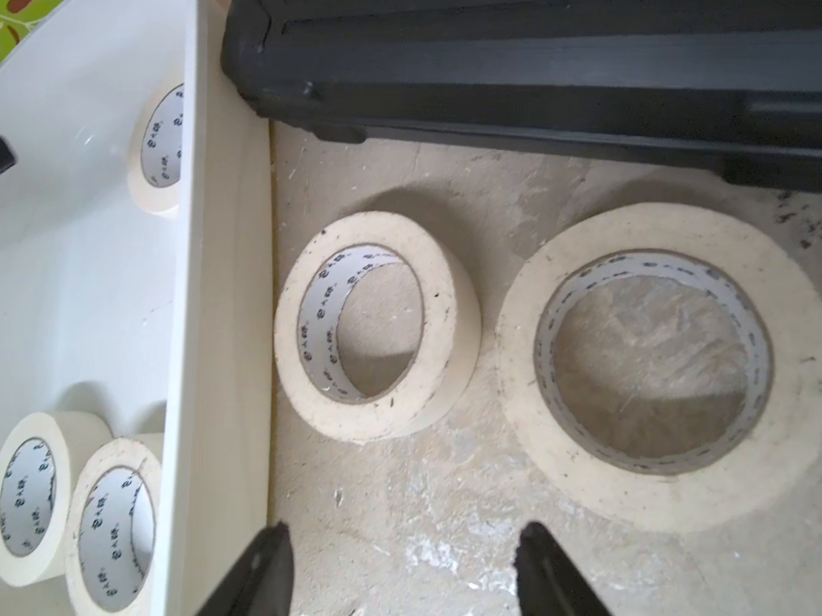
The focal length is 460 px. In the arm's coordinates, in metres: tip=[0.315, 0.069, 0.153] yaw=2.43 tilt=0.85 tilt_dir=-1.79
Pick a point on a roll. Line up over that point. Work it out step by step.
Roll: pixel (362, 243)
Spot straight below the gripper: (545, 480)
Gap right in the picture ≈ -0.082 m
Gap up in the picture ≈ 0.113 m
Picture right, in the arm's axes = (cos(yaw), sin(yaw)) = (cos(2.43), sin(2.43)) = (-0.757, 0.653)
Picture up, in the arm's axes = (-sin(yaw), cos(yaw)) = (-0.653, -0.757)
Move = gap right · picture right + gap up · picture up = -0.082 · (-0.757, 0.653) + 0.113 · (-0.653, -0.757) = (-0.012, -0.139) m
New position = tip + move = (0.315, 0.069) + (-0.012, -0.139) = (0.303, -0.070) m
Distance to move = √((-0.012)² + (-0.139)²) = 0.140 m
Lined up already (within 0.02 m)? 0.140 ≥ 0.02, so no
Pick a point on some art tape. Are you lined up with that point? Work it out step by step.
Art tape: pixel (51, 442)
Spot straight below the gripper: (545, 480)
Gap right in the picture ≈ -0.360 m
Gap up in the picture ≈ 0.007 m
Picture right, in the arm's axes = (cos(yaw), sin(yaw)) = (cos(2.43), sin(2.43)) = (-0.757, 0.653)
Picture up, in the arm's axes = (-sin(yaw), cos(yaw)) = (-0.653, -0.757)
Move = gap right · picture right + gap up · picture up = -0.360 · (-0.757, 0.653) + 0.007 · (-0.653, -0.757) = (0.268, -0.240) m
New position = tip + move = (0.315, 0.069) + (0.268, -0.240) = (0.583, -0.171) m
Distance to move = √(0.268² + (-0.240)²) = 0.360 m
Lined up (within 0.02 m)? 0.360 ≥ 0.02, so no
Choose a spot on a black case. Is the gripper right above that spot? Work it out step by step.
Black case: pixel (800, 36)
Spot straight below the gripper: (545, 480)
Gap right in the picture ≈ 0.100 m
Gap up in the picture ≈ 0.130 m
Picture right, in the arm's axes = (cos(yaw), sin(yaw)) = (cos(2.43), sin(2.43)) = (-0.757, 0.653)
Picture up, in the arm's axes = (-sin(yaw), cos(yaw)) = (-0.653, -0.757)
Move = gap right · picture right + gap up · picture up = 0.100 · (-0.757, 0.653) + 0.130 · (-0.653, -0.757) = (-0.161, -0.033) m
New position = tip + move = (0.315, 0.069) + (-0.161, -0.033) = (0.154, 0.036) m
Distance to move = √((-0.161)² + (-0.033)²) = 0.164 m
Lined up (within 0.02 m)? 0.164 ≥ 0.02, so no
